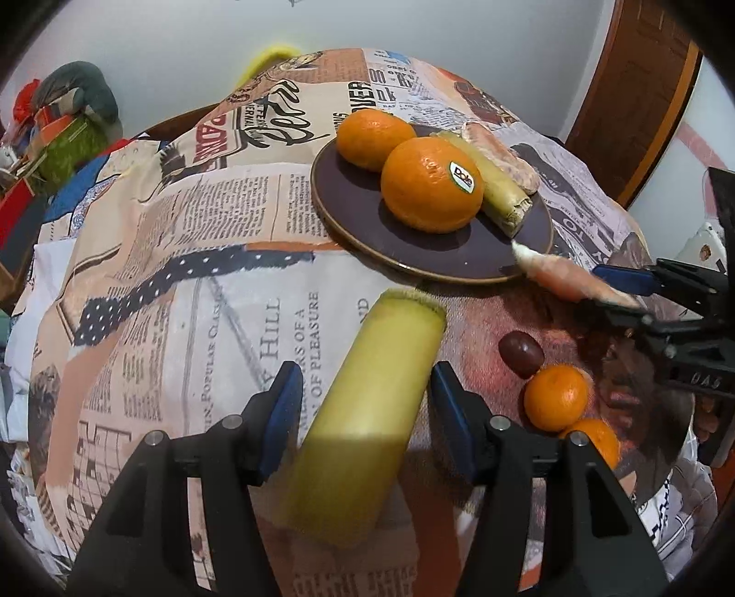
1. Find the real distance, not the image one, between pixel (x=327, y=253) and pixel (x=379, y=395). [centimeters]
9 centimeters.
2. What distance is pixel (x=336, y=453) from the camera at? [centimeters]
8 centimeters.
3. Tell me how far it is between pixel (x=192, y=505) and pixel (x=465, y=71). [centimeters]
189 centimeters.
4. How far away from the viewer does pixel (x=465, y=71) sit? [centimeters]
118 centimeters.
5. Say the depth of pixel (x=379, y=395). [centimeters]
10 centimeters.
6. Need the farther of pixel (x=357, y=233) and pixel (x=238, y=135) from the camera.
Pixel (x=238, y=135).
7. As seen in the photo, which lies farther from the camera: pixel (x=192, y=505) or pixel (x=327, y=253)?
Pixel (x=327, y=253).
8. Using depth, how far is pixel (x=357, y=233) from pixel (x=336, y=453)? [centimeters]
12 centimeters.
